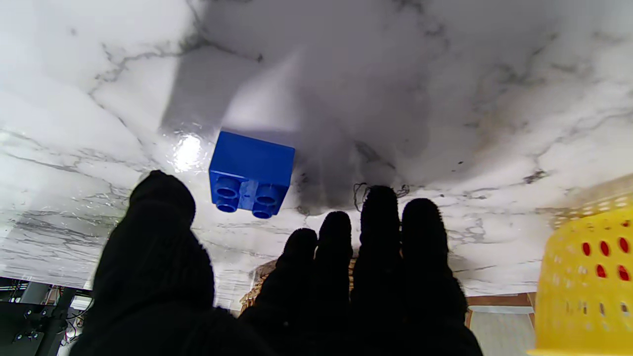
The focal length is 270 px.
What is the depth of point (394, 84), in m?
0.084
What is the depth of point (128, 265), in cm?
6.3
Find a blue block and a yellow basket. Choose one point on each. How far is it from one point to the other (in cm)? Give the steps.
Blue block: pixel (251, 162), depth ≈ 10.7 cm
Yellow basket: pixel (585, 285), depth ≈ 12.2 cm
Offset in the image plane ≈ 16.0 cm
Depth offset = 12.2 - 10.7 = 1.5 cm
Distance = √(offset in the image plane² + depth offset²) = √(16.0² + 1.5²) = 16.1 cm
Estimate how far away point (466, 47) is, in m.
0.072
